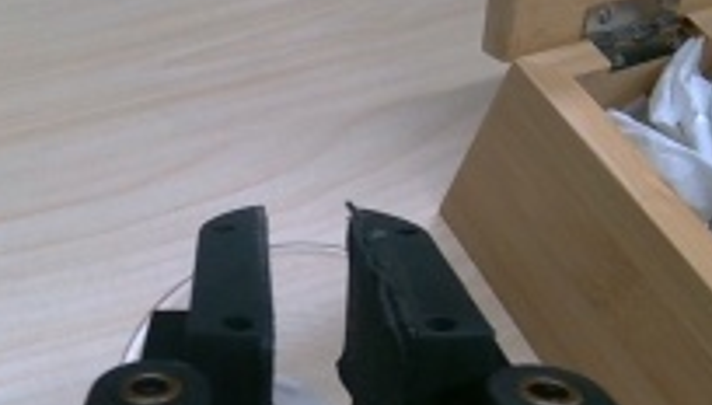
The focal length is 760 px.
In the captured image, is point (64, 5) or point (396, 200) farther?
point (64, 5)

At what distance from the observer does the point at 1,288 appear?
0.767 feet

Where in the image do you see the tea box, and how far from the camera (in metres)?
(623,218), 0.211 metres

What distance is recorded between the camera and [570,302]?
0.780 ft

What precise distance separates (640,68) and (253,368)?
7.89 inches

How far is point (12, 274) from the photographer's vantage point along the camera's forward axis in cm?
23.7

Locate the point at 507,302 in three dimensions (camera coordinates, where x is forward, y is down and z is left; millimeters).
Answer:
(264, 34, -50)

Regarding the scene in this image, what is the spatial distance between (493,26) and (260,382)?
0.180 meters

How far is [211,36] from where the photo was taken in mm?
324

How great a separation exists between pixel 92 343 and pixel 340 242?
3.64 inches

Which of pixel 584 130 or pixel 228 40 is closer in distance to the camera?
pixel 584 130

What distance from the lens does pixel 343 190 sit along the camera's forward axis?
285mm

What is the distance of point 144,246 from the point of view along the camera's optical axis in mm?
253

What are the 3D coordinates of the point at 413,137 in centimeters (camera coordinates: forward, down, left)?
(30.9, -2.5, -2.2)

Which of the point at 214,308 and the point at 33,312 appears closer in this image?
the point at 214,308

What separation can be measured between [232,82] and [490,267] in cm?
12.7

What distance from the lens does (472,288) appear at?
270mm

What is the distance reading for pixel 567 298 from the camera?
0.238m
